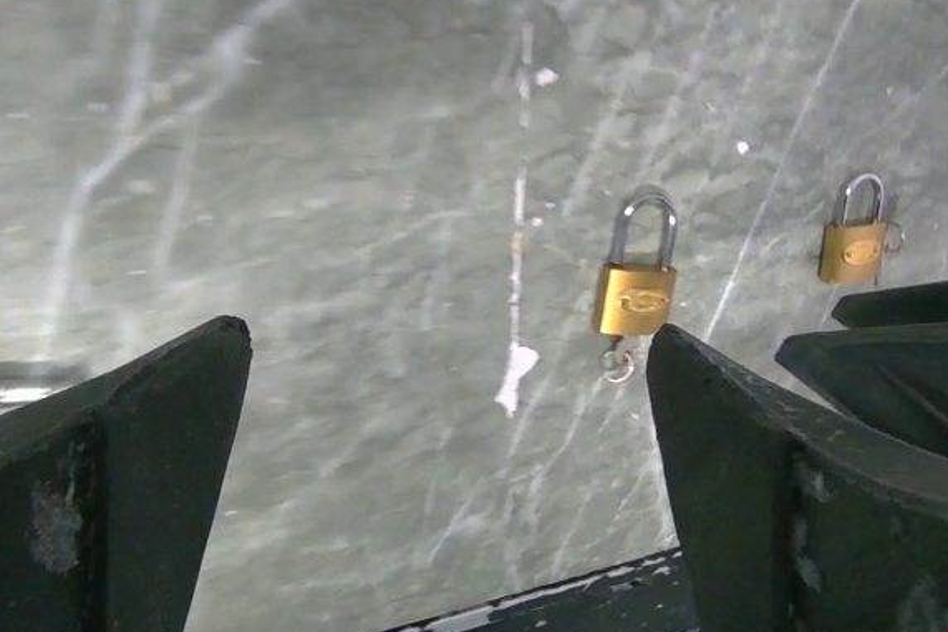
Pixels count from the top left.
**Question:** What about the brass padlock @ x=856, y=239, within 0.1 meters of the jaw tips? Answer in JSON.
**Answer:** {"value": false}

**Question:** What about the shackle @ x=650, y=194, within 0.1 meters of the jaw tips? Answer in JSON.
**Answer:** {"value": false}

